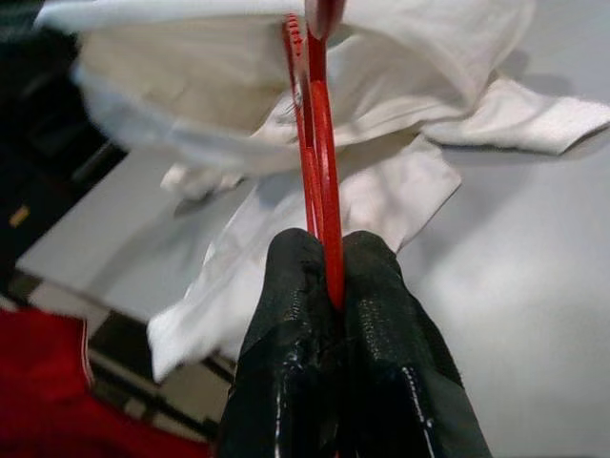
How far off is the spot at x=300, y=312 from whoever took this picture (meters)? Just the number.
0.063
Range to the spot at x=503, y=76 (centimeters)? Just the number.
28.1
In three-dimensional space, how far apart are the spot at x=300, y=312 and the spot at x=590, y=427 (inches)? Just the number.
4.7
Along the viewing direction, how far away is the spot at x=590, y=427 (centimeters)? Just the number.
12.2
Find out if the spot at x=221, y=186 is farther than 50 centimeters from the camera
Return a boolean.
False
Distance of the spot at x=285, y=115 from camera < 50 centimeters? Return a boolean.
True
